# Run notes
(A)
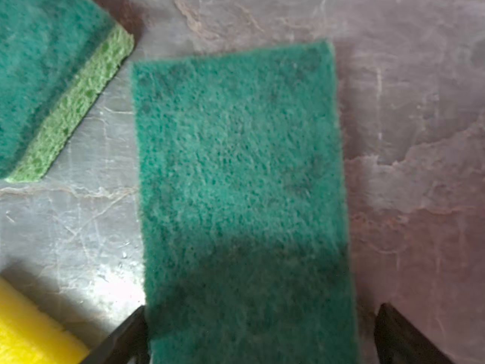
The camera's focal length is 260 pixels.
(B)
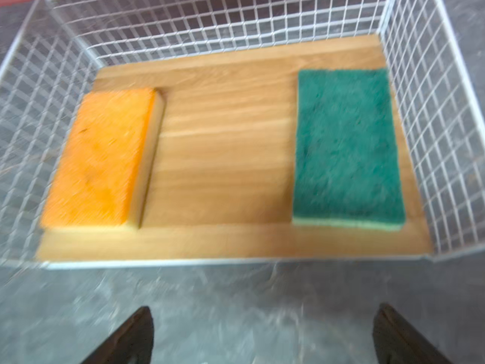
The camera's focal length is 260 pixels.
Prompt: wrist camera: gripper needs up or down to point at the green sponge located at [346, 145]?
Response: up

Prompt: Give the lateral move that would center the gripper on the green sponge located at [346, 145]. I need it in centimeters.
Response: 6.2 to the right

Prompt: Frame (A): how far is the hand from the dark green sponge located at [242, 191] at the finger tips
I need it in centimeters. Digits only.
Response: 4.8

